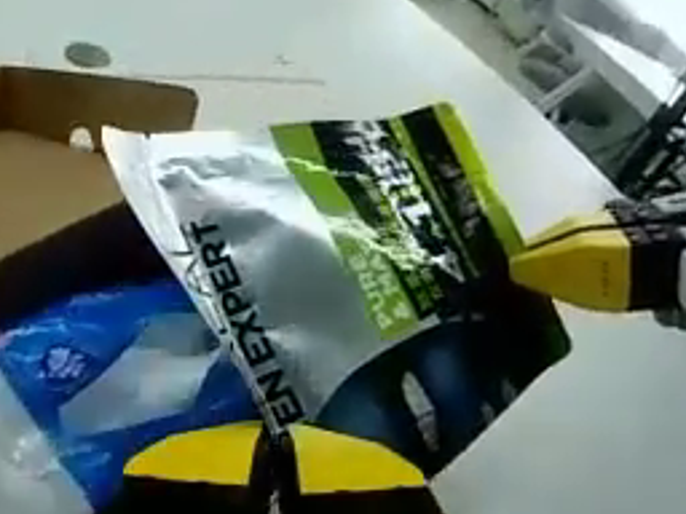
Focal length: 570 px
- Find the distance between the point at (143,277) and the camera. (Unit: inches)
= 9.5
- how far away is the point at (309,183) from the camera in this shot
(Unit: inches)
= 6.2
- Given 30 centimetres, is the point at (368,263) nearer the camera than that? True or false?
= True
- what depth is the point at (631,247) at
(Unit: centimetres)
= 17.8
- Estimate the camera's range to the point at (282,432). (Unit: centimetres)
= 11.4
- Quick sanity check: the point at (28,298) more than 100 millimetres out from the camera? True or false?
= True
